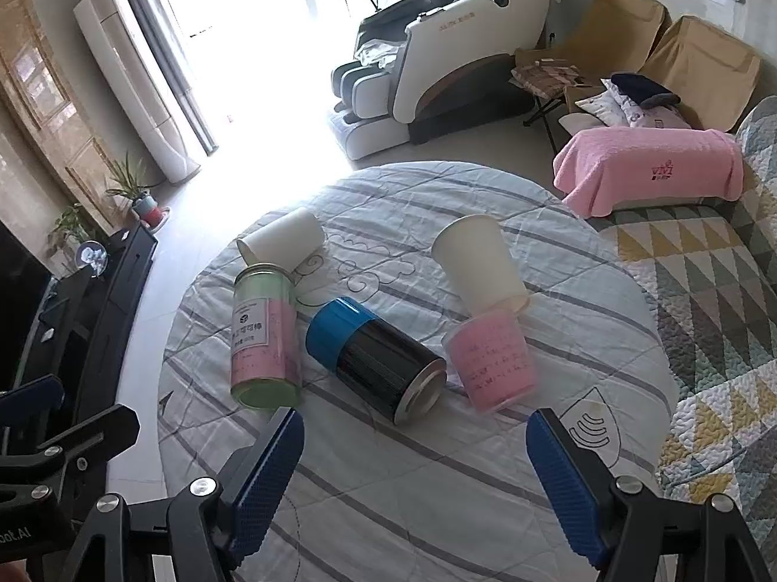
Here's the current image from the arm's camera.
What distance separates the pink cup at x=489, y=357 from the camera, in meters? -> 0.266 meters.
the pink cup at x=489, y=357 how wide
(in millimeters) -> 58 millimeters.
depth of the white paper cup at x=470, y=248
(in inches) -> 12.4 inches.
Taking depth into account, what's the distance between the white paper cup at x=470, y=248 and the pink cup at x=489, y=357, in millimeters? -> 105 millimeters.
